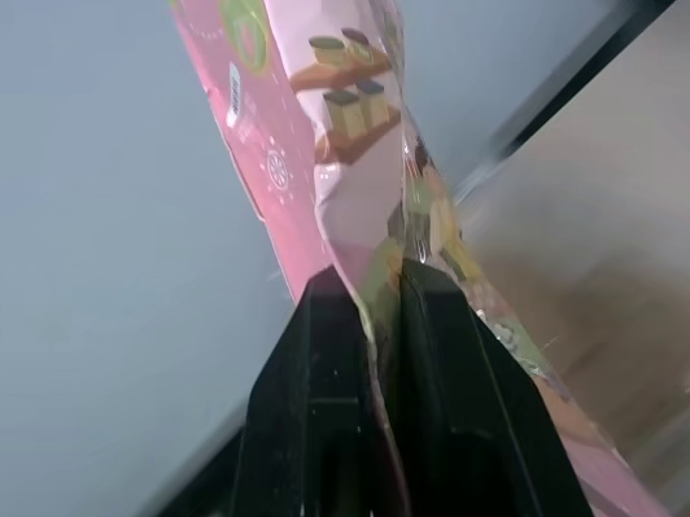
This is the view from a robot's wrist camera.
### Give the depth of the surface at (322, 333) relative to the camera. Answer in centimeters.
about 6.7 centimeters

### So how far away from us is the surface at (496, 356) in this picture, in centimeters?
about 7.1 centimeters

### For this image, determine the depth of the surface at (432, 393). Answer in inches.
about 2.5 inches

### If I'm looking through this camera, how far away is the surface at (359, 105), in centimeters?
about 8.2 centimeters

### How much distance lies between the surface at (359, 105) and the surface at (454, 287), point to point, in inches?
about 1.3 inches

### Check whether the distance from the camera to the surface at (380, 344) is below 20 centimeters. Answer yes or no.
yes

